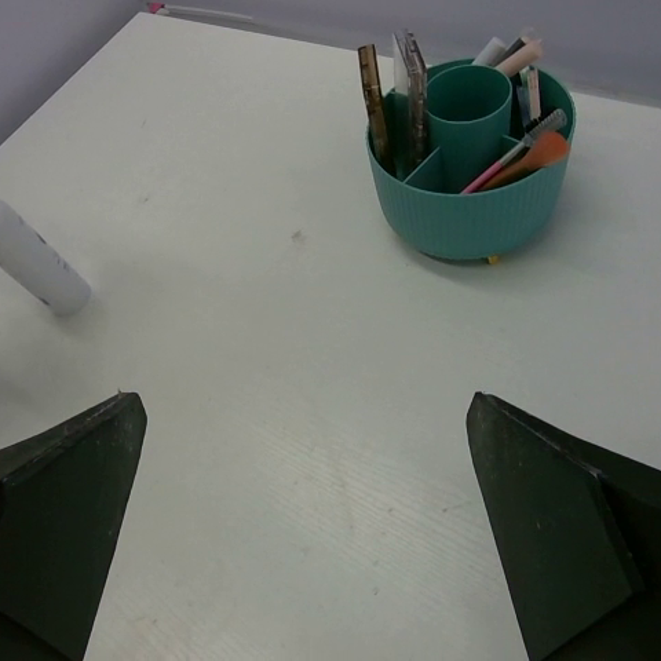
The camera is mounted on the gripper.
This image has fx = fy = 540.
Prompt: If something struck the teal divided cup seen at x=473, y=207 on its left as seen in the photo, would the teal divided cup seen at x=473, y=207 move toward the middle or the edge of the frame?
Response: the edge

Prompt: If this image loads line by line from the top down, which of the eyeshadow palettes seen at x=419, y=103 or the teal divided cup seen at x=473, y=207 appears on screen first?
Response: the eyeshadow palettes

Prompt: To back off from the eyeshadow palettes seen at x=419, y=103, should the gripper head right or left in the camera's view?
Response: left

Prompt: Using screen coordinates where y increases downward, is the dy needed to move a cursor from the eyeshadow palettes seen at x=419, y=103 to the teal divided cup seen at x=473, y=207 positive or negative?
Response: positive

